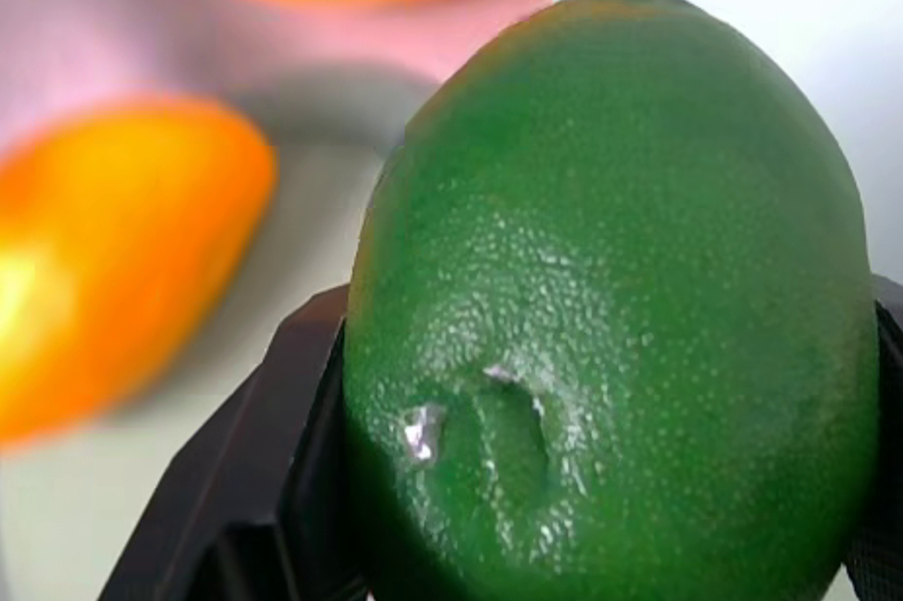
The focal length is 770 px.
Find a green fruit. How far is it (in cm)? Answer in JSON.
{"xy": [610, 347], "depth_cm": 6.0}
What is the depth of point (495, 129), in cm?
6.8
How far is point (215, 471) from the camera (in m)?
0.061
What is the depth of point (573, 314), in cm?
6.1
